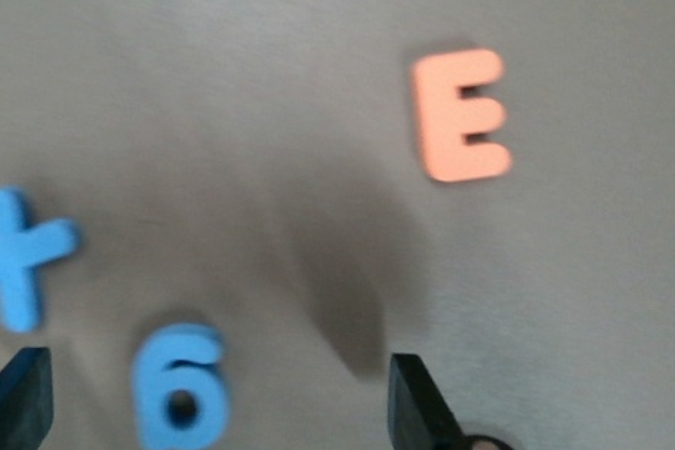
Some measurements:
- Which word wrongly describes where the orange letter at 449,116 is relative to the small blue letter at 182,404, right or left?
- left
- Which side edge of the image, left or right, would the small blue letter at 182,404 reach if pushed sideways along the longest route out?
- right
